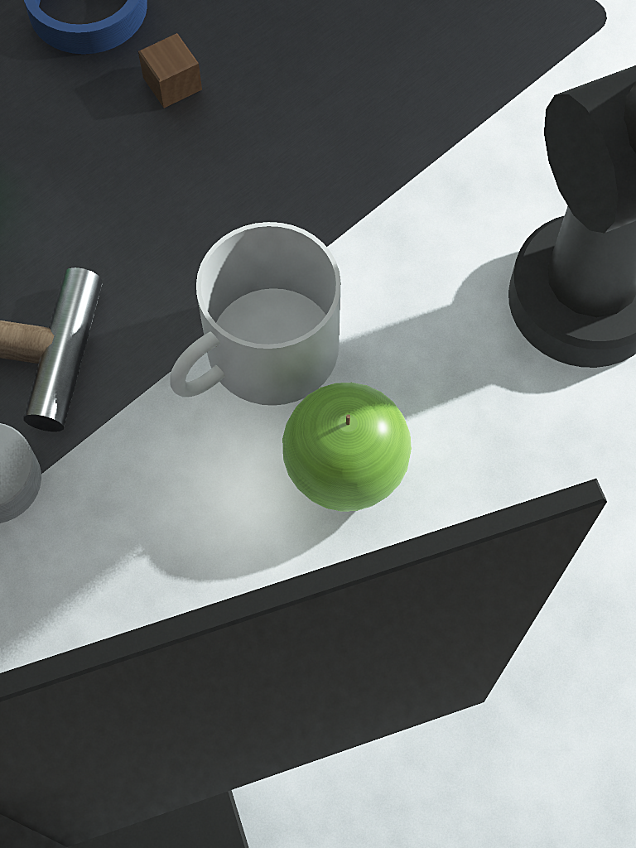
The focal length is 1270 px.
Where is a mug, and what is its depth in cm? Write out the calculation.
Location: (266, 307)
Endpoints: (250, 401), (268, 222)
Apparent span = √((268 − 250)² + (401 − 222)²) = 180 px
True span ≈ 12.0 cm
Depth = focal length × true span ÷ apparent span = 1270 × 12.0 ÷ 180 = 84.7 cm
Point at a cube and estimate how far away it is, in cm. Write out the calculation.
Location: (170, 70)
Endpoints: (157, 42), (184, 98)
Apparent span = √((184 − 157)² + (98 − 42)²) = 62 px
True span ≈ 4.4 cm
Depth = focal length × true span ÷ apparent span = 1270 × 4.4 ÷ 62 = 90.1 cm
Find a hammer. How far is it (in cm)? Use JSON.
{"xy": [55, 349], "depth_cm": 83.3}
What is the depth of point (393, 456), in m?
0.766
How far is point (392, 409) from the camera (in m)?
0.777
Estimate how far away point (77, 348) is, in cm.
83.9
